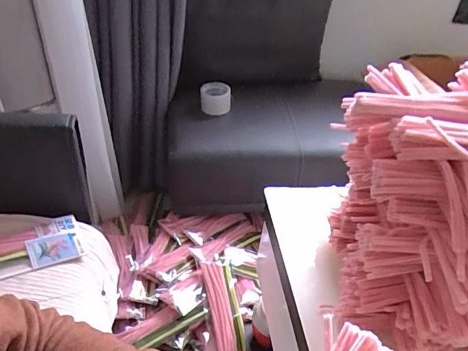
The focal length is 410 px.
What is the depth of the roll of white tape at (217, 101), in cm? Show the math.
Endpoints: (215, 81), (215, 116)
True size ~ 10.7 cm
Size in pixels = 116 - 81 = 35 px
Distance from the camera = focal length * true size / size in pixels = 410 * 10.7 / 35 = 125.3 cm
